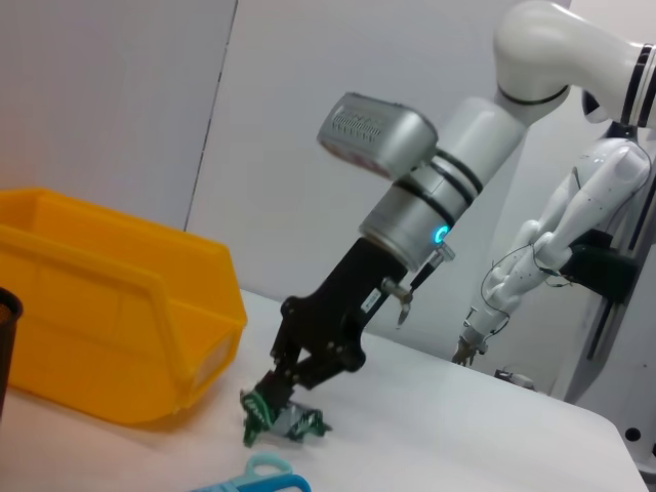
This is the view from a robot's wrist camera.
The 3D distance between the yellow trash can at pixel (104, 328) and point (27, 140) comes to 0.208 m.
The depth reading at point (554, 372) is 2.449 m.
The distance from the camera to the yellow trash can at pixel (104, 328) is 0.432 m.
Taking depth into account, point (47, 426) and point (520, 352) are 2.283 m apart.
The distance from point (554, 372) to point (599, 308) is 0.606 m.
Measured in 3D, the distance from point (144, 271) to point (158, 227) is 0.142 m.
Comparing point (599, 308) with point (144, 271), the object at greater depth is point (599, 308).
